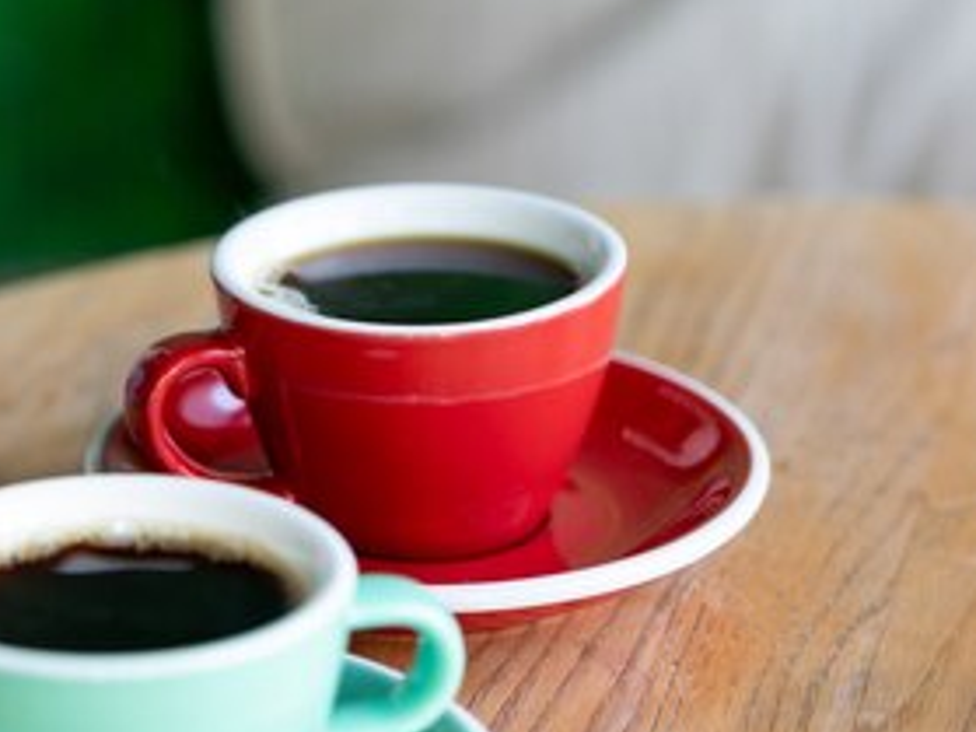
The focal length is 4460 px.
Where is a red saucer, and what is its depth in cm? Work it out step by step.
Pixel: (596, 516)
Edges: (92, 467), (764, 495)
Span in pixels = sqrt((764 - 92)**2 + (495 - 467)**2) = 673 px
Actual span ~ 14.7 cm
Depth = focal length * actual span / span in pixels = 4460 * 14.7 / 673 = 97.4 cm
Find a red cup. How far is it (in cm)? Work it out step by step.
Pixel: (390, 383)
Edges: (127, 401), (610, 351)
Span in pixels = sqrt((610 - 127)**2 + (401 - 351)**2) = 486 px
Actual span ~ 10.2 cm
Depth = focal length * actual span / span in pixels = 4460 * 10.2 / 486 = 93.6 cm
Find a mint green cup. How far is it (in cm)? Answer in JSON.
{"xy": [141, 716], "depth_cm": 77.4}
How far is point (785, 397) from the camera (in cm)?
108.6
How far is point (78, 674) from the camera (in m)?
0.771
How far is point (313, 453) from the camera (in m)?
0.940
